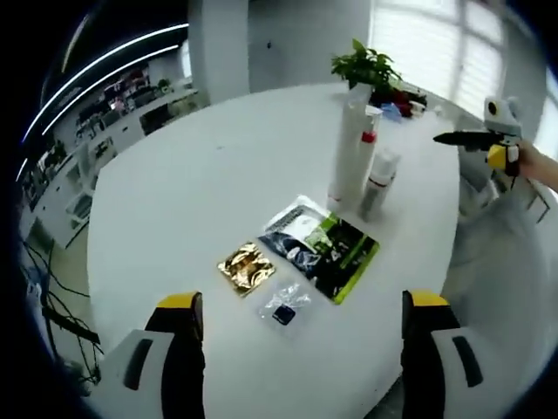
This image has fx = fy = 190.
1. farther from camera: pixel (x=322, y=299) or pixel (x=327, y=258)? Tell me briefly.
Of pixel (x=322, y=299) and pixel (x=327, y=258), the camera is farther from pixel (x=327, y=258).
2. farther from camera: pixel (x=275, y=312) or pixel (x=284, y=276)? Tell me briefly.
Of pixel (x=275, y=312) and pixel (x=284, y=276), the camera is farther from pixel (x=284, y=276).
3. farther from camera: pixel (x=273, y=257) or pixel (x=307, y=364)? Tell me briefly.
Of pixel (x=273, y=257) and pixel (x=307, y=364), the camera is farther from pixel (x=273, y=257).
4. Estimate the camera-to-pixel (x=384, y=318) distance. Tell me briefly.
Measured from the camera, pixel (x=384, y=318) is 19.3 centimetres away.
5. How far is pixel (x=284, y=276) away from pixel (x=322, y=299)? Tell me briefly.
From pixel (x=284, y=276) to pixel (x=322, y=299) it is 5.8 centimetres.
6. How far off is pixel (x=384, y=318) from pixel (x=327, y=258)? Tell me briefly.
The actual distance between pixel (x=327, y=258) and pixel (x=384, y=318) is close to 11.7 centimetres.
